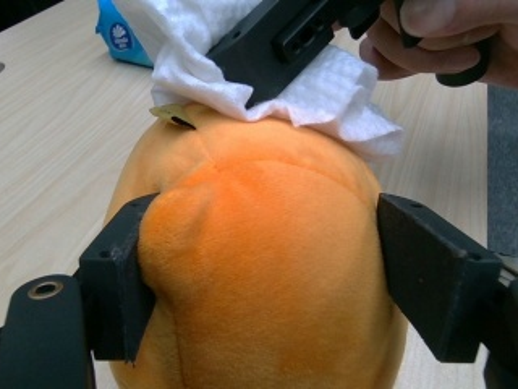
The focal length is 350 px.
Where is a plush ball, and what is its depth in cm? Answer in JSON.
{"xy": [275, 316], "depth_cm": 7.3}
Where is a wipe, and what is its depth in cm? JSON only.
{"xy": [324, 102], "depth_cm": 10.7}
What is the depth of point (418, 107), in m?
0.288
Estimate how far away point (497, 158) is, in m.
1.079
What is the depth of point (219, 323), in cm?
7.3
